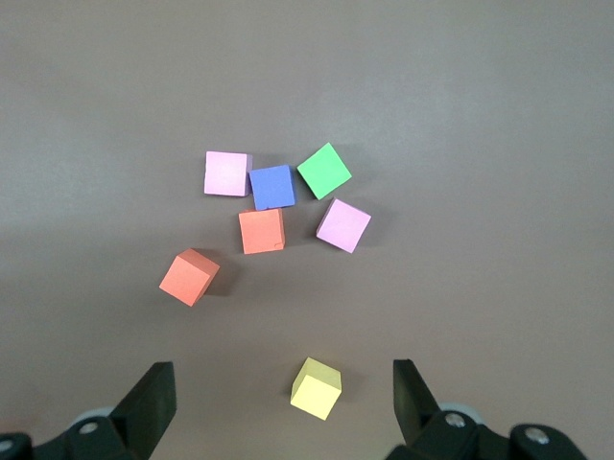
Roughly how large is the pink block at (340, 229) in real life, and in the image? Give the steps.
True size: about 6.1 cm
Endpoints: (333, 244), (352, 207)
Apparent size = sqrt((352 - 333)^2 + (244 - 207)^2) = 42 px
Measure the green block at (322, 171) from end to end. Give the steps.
True size: about 5.9 cm
Endpoints: (307, 182), (341, 159)
Apparent size = sqrt((341 - 307)^2 + (182 - 159)^2) = 41 px
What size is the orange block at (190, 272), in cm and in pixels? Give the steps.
True size: about 7.5 cm
Endpoints: (176, 297), (201, 255)
Apparent size = sqrt((201 - 176)^2 + (297 - 255)^2) = 49 px
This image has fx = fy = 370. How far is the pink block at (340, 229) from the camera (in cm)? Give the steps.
Depth = focal length * true size / apparent size = 370 * 6.1 / 42 = 53.7 cm
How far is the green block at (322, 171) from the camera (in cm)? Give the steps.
Depth = focal length * true size / apparent size = 370 * 5.9 / 41 = 53.2 cm
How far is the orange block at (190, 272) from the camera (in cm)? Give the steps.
Depth = focal length * true size / apparent size = 370 * 7.5 / 49 = 56.6 cm
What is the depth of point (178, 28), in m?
0.566
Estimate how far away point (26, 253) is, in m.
0.628
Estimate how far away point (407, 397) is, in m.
0.126
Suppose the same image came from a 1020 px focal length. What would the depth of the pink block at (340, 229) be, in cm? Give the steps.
Depth = focal length * true size / apparent size = 1020 * 6.1 / 42 = 148.1 cm
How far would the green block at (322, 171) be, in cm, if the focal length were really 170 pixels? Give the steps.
Depth = focal length * true size / apparent size = 170 * 5.9 / 41 = 24.5 cm
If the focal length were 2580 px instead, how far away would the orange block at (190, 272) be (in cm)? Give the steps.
Depth = focal length * true size / apparent size = 2580 * 7.5 / 49 = 394.9 cm
